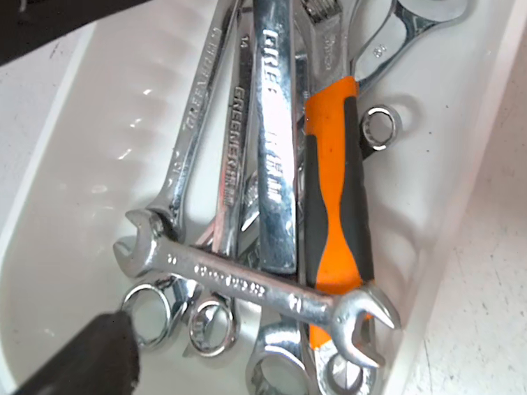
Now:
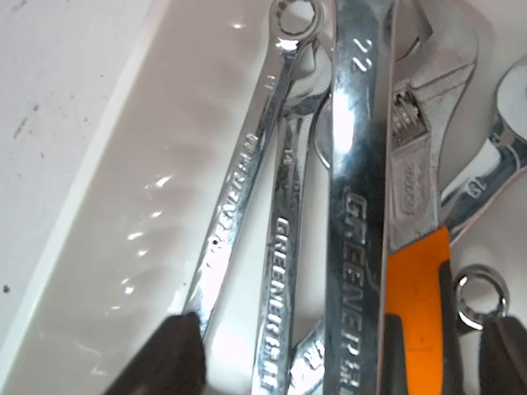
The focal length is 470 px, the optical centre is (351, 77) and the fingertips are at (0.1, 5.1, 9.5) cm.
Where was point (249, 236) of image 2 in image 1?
[216, 102]
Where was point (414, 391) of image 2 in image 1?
[324, 185]
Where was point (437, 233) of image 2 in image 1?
[345, 79]
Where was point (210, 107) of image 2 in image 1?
[187, 11]
